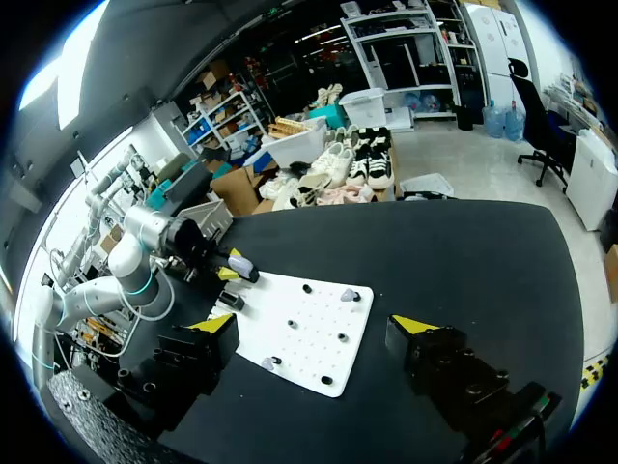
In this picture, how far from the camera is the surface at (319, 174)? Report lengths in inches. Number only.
35.2
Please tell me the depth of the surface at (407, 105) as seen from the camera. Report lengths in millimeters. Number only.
2266
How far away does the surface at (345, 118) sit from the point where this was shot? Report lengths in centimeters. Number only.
131.5
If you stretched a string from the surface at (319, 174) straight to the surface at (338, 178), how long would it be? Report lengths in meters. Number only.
0.092
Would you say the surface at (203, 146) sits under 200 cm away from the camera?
No.
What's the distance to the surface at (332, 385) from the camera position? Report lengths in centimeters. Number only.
20.5
